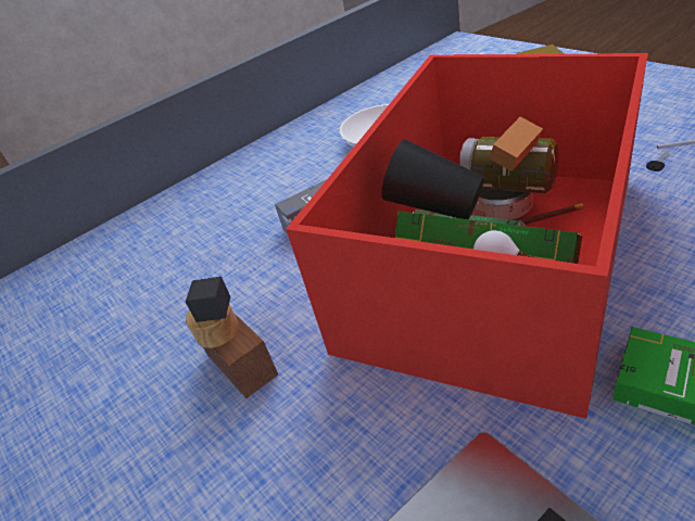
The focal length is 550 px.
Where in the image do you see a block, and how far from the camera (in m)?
(244, 360), 0.543 m

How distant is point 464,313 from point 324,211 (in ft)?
0.536

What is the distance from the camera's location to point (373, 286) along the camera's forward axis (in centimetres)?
48.2

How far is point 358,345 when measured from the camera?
55.3 cm

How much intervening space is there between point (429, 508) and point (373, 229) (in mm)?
303

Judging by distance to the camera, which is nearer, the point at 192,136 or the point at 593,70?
the point at 593,70

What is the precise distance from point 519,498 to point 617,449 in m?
0.097

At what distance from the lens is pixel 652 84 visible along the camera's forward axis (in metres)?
0.898

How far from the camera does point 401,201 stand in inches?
22.24

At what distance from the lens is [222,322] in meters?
0.541

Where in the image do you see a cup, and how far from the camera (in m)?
[430,182], 0.540 m

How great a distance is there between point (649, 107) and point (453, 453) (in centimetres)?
66.5

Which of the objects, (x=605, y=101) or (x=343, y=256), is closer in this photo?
(x=343, y=256)

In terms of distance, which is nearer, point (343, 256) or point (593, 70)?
point (343, 256)

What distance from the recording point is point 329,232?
466 mm

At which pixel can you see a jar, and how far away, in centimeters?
(525,173), 63.2 centimeters

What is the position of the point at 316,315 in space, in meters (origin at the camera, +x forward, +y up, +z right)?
(0.550, -0.055, -0.031)

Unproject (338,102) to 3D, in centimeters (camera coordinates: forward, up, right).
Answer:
(107.6, 30.7, -1.8)

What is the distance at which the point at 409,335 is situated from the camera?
0.506 metres

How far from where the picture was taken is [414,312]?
48.1cm

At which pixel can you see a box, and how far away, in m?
[678,379], 0.455 m
